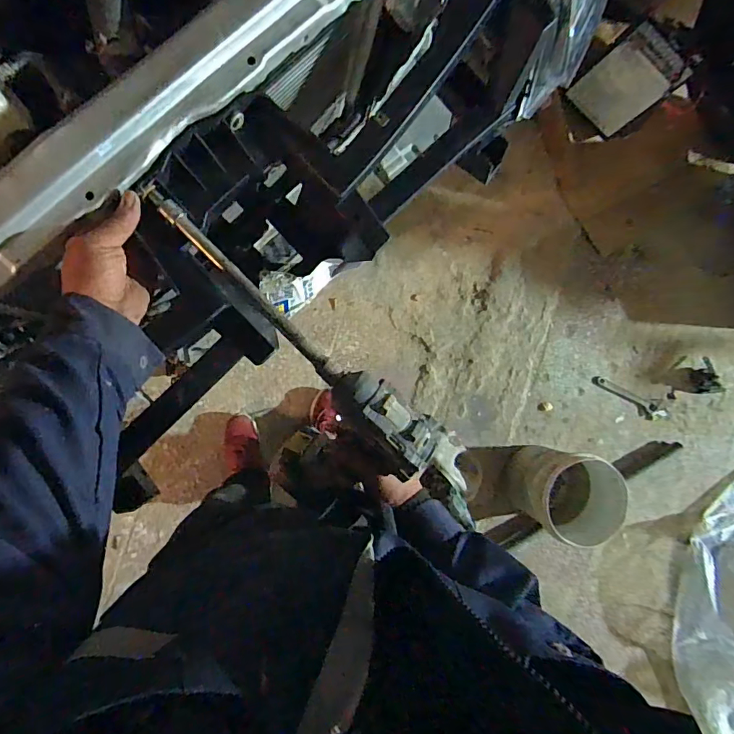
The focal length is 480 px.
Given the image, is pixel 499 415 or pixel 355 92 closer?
pixel 355 92

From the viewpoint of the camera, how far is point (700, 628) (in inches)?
67.06

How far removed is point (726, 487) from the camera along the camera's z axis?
5.898 ft

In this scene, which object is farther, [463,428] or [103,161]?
[463,428]

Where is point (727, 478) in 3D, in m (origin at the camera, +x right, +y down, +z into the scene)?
(1.247, 0.388, 1.794)

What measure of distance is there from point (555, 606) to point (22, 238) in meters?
1.820

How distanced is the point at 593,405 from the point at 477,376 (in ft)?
1.405

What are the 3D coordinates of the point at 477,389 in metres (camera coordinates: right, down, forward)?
(0.352, 0.070, 1.591)

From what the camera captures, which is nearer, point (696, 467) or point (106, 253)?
point (106, 253)

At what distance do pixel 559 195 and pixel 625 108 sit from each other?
0.363 metres

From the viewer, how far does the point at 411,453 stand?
500mm

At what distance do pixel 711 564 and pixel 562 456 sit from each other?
2.232ft

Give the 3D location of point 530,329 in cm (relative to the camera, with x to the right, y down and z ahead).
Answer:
(53.1, -12.5, 162.3)

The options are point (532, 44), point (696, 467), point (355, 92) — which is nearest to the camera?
point (532, 44)

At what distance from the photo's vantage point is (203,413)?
4.542 feet

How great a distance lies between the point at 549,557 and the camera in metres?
1.643

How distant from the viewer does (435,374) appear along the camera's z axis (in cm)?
155.0

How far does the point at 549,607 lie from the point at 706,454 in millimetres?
763

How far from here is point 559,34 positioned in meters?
0.618

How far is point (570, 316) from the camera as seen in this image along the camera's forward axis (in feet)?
5.435

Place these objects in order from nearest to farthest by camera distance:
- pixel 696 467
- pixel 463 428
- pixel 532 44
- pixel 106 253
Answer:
pixel 106 253
pixel 532 44
pixel 463 428
pixel 696 467

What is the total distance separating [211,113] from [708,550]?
1.999m

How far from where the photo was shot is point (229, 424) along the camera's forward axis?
137.7cm
